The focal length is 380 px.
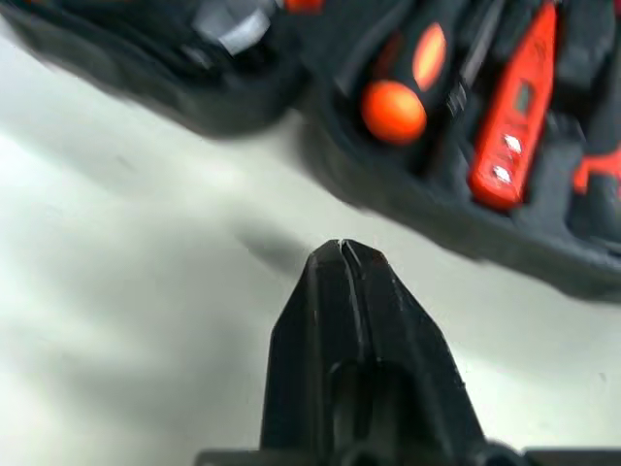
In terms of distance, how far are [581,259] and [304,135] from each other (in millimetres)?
98

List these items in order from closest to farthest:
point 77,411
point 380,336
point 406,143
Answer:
point 380,336 < point 77,411 < point 406,143

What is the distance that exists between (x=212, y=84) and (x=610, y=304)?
0.492 feet

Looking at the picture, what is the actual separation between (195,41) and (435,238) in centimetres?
10.5

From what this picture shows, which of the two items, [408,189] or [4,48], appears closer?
[408,189]

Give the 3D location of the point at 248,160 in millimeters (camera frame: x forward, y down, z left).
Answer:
(135, -26, 22)

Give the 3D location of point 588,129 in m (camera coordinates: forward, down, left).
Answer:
(0.129, -0.036, -0.096)

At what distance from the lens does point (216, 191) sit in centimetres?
12.9

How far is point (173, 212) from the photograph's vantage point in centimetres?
12.5

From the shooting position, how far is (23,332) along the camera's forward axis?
107mm

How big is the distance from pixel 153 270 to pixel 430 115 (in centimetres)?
10.3

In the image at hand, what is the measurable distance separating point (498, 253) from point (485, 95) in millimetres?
55

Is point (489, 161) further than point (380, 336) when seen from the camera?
Yes

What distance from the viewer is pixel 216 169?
0.133 metres

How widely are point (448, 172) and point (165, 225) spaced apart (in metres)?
0.092

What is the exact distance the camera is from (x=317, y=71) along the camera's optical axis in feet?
0.423

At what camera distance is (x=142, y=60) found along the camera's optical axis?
131 mm

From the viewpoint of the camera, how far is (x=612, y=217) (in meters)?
0.116

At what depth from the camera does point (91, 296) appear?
0.114 meters

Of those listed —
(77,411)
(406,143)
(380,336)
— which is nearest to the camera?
(380,336)

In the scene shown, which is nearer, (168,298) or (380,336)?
(380,336)

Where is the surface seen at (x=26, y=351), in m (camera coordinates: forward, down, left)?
(0.105, 0.033, 0.079)

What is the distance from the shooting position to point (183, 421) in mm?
97
